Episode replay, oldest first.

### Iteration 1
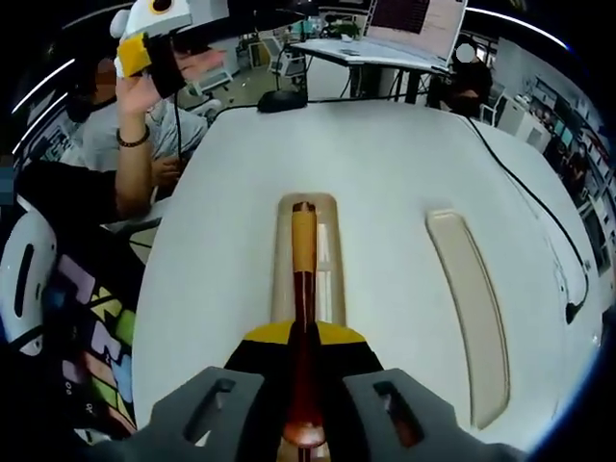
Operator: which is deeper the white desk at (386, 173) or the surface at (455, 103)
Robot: The surface at (455, 103).

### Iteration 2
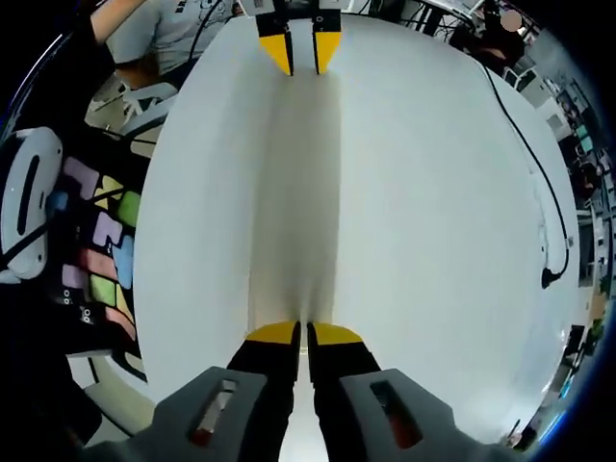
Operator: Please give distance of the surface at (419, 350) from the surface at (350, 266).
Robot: 11.1 centimetres.
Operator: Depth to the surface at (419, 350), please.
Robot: 14.3 centimetres.
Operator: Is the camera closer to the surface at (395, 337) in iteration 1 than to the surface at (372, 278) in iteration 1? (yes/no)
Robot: Yes.
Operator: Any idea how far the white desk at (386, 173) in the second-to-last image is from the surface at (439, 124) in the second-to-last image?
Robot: 25.0 centimetres.
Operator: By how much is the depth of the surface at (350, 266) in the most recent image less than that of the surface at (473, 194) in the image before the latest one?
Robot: 4.8 centimetres.
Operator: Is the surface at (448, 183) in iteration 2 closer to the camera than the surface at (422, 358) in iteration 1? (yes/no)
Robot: No.
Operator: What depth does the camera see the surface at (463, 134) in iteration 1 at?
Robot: 29.7 centimetres.
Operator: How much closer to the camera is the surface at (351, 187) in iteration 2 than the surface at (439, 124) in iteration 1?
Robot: 14.6 centimetres.
